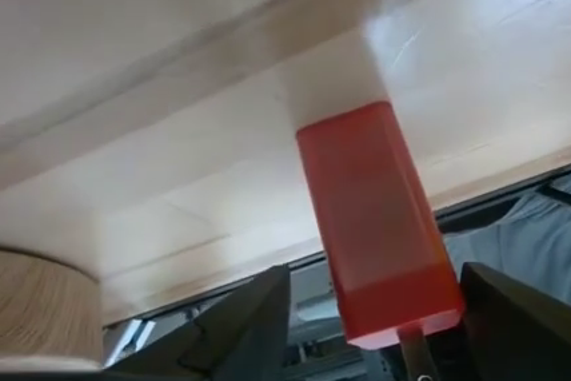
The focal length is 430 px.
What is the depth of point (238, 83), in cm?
9.4
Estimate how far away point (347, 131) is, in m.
0.11
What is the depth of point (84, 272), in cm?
16.0
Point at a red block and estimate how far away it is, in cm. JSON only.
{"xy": [399, 297], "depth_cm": 9.4}
